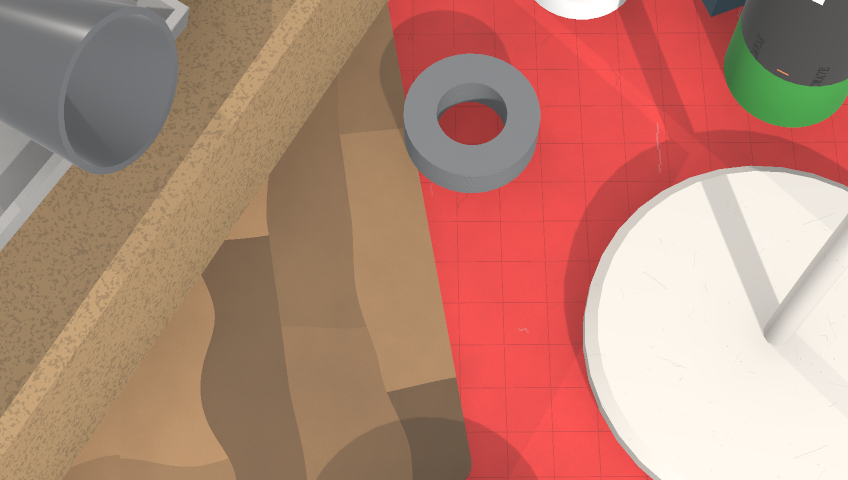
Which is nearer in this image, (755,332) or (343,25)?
(755,332)

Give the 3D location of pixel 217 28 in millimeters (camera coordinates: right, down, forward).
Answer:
(-99, -101, 678)

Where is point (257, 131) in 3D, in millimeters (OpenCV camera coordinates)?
(-71, -46, 607)

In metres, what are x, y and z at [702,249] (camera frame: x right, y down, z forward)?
(0.122, 0.004, 0.619)

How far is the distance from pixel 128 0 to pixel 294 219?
4.99 inches

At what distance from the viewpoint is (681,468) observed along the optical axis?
1.908 ft

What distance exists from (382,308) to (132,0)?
183mm

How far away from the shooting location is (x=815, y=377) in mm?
597

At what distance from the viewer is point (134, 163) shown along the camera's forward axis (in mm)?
650

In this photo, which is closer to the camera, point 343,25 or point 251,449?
point 251,449

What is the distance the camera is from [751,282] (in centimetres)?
61.3

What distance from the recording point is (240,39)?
2.216 ft

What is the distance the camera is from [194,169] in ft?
1.87

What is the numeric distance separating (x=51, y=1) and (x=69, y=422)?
0.550 feet

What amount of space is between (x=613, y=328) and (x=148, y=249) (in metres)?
0.20

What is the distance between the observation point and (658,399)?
1.945 ft

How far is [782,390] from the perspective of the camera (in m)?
0.59

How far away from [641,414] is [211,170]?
0.671 ft

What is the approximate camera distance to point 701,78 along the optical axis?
67.2 centimetres

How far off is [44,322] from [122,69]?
0.12m
